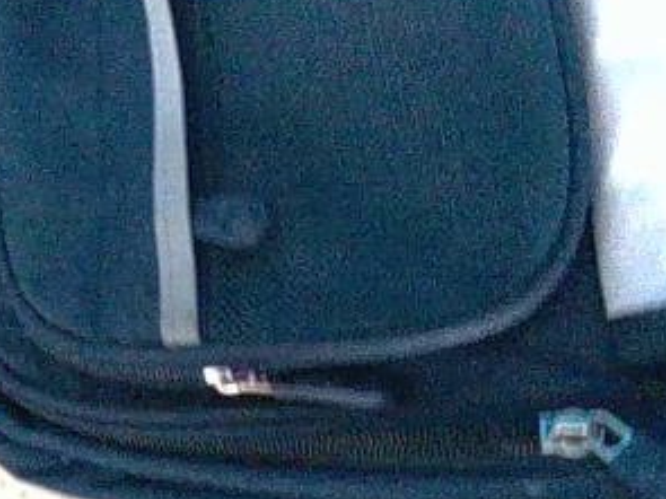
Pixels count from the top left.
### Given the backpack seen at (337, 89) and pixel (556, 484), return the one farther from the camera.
backpack seen at (337, 89)

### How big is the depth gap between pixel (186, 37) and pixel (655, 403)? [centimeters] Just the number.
5.0

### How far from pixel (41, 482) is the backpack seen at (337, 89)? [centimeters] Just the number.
12.7

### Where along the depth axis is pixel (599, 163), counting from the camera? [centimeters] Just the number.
21.5

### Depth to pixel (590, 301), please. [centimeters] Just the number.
21.1

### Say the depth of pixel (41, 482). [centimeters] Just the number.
22.1

